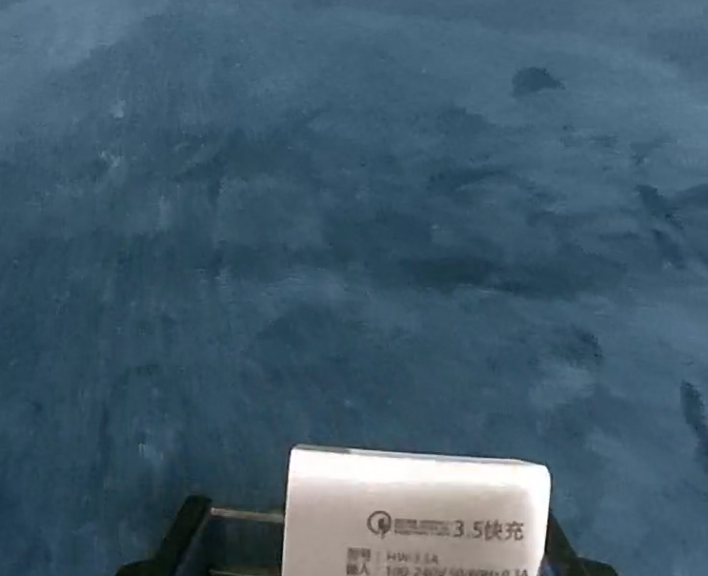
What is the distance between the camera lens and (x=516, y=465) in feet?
0.307

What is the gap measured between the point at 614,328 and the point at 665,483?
66 mm

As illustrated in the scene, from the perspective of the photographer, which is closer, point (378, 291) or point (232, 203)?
point (378, 291)

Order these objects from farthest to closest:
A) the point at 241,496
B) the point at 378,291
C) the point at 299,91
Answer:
1. the point at 299,91
2. the point at 378,291
3. the point at 241,496

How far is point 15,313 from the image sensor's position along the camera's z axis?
0.699ft

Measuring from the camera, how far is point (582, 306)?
0.737 ft

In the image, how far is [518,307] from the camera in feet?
0.733

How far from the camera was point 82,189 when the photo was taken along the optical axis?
0.248m

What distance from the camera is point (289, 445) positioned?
0.191m

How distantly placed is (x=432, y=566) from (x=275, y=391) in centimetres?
12.2

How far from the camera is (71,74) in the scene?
29.4 cm

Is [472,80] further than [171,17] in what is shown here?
No

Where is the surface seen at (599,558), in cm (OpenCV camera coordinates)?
(8.4, 9.0, 17.1)

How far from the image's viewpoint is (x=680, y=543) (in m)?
0.173

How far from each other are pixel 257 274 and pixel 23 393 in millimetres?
103

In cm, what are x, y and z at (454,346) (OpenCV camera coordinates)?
(3.7, 2.1, 21.3)

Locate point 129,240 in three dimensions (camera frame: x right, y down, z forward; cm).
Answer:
(-9.3, -2.1, 23.3)

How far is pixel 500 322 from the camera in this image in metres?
0.220

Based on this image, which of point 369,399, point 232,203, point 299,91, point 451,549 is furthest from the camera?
point 299,91

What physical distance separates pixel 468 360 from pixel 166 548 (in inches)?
5.62

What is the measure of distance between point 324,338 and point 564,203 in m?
0.127

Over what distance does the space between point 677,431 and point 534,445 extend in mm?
62

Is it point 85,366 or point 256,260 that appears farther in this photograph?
point 256,260
